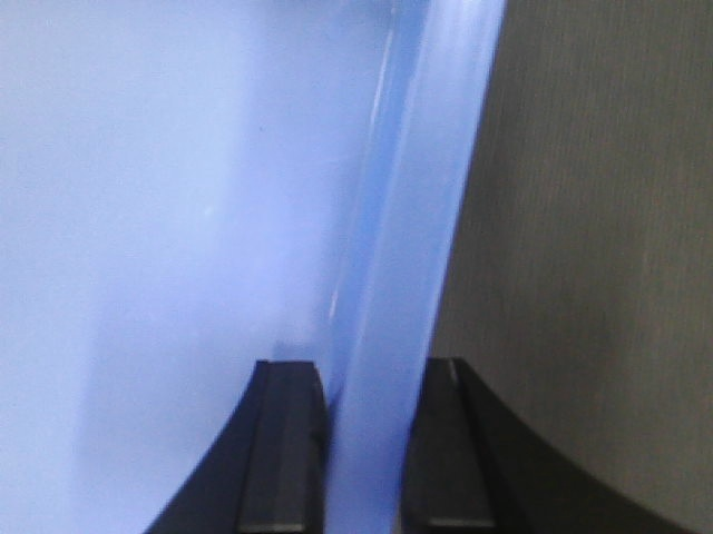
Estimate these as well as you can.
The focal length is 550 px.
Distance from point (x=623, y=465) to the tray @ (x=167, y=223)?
0.224 m
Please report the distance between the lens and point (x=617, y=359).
0.250 m
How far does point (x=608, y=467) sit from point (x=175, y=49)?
0.243 m
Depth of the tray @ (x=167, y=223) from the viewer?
0.149 m
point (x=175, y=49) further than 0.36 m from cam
no
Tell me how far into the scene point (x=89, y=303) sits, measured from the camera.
0.150 m
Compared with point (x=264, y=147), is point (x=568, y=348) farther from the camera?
yes
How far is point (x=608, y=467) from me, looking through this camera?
0.249 m
